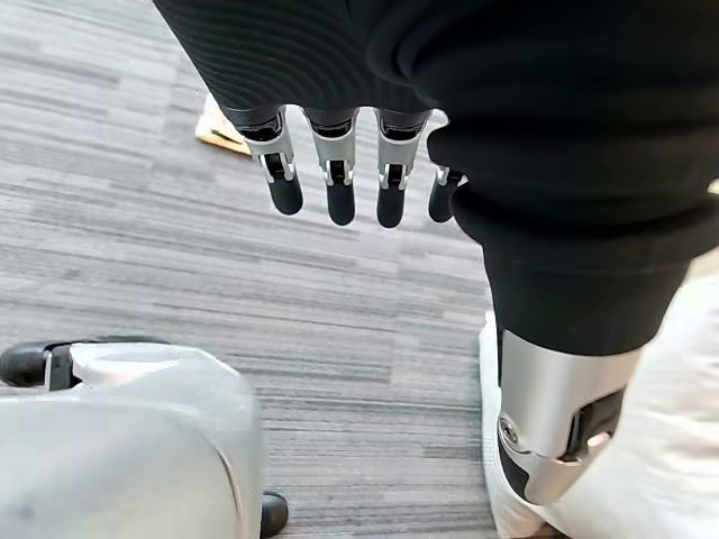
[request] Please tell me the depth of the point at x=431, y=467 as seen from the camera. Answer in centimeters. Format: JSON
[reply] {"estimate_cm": 63.2}
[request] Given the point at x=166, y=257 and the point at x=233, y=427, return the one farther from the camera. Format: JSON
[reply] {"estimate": "point at x=166, y=257"}
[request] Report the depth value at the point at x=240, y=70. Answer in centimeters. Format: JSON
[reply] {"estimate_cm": 7.9}
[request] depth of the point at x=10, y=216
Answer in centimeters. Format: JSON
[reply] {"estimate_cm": 53.8}
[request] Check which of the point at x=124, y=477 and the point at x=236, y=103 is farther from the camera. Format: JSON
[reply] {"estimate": "point at x=124, y=477"}
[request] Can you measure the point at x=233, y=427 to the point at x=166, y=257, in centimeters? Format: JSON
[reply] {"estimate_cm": 48.0}
